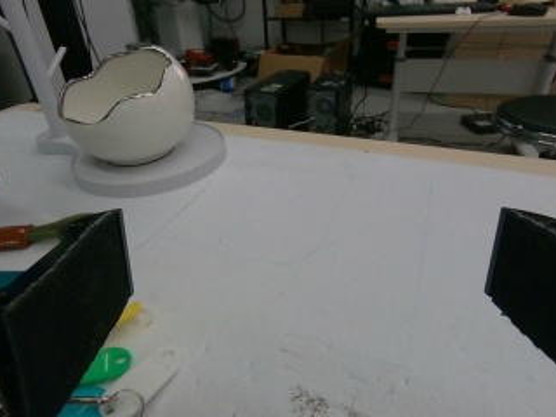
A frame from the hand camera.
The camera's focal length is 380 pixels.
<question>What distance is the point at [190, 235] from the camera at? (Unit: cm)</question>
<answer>I'd estimate 30.3 cm.</answer>
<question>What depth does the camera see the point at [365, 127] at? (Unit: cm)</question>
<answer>Roughly 204.9 cm.</answer>
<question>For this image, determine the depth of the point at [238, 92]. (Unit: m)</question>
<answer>Somewhere near 2.801 m.</answer>
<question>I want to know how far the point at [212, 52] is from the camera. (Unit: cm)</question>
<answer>Estimated at 300.9 cm.</answer>
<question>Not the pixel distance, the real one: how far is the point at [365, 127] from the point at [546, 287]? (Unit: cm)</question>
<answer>Roughly 206.4 cm.</answer>
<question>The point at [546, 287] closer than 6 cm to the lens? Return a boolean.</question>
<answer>False</answer>
